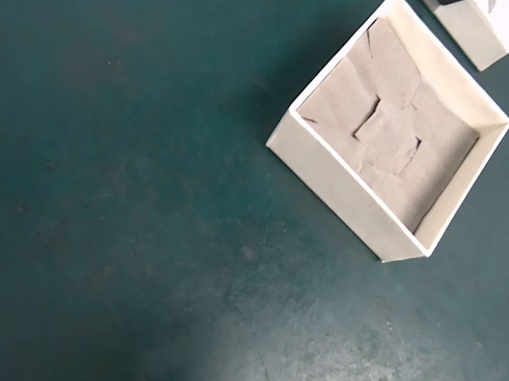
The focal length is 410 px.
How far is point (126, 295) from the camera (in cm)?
14.4
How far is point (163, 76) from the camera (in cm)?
16.1
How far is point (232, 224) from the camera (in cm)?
16.0
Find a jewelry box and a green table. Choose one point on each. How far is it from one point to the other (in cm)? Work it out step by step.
Jewelry box: at (339, 186), depth ≈ 15.8 cm
Green table: at (32, 280), depth ≈ 13.6 cm
Offset across the image ≈ 11.1 cm
Depth offset = 15.8 - 13.6 = 2.2 cm
Distance = √(offset across the image² + depth offset²) = √(11.1² + 2.2²) = 11.3 cm
